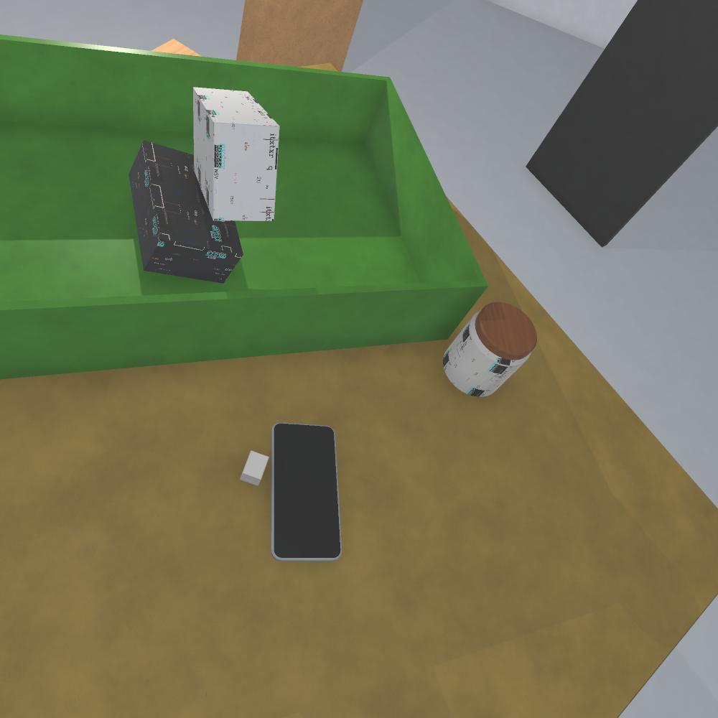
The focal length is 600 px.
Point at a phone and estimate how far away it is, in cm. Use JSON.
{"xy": [304, 493], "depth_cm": 64.9}
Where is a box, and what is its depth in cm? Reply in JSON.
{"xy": [179, 218], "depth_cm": 70.1}
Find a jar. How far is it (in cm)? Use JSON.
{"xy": [490, 349], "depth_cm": 72.1}
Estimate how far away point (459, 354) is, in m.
0.763
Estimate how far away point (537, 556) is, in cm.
70.4
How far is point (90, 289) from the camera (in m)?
0.705
